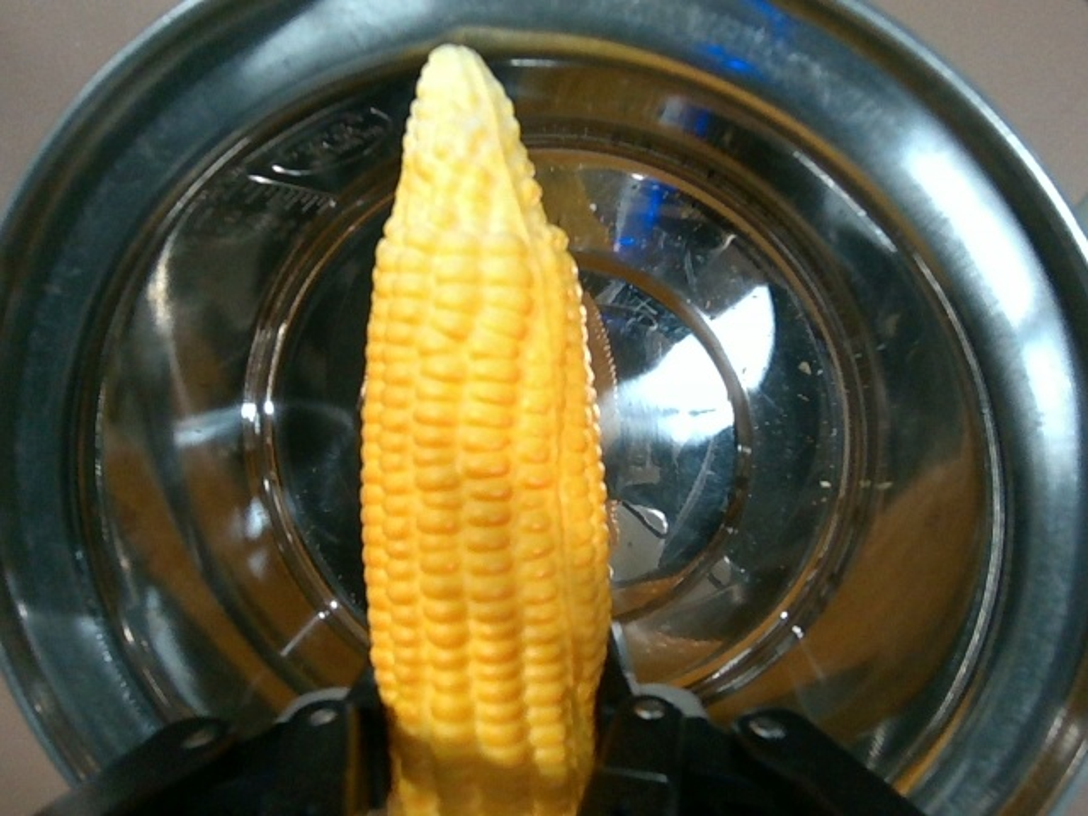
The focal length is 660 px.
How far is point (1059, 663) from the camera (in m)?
0.140
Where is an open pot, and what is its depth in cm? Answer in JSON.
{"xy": [918, 340], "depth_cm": 16.3}
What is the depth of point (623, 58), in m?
0.150
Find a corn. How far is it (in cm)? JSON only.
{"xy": [483, 493], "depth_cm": 10.2}
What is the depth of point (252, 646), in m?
0.194
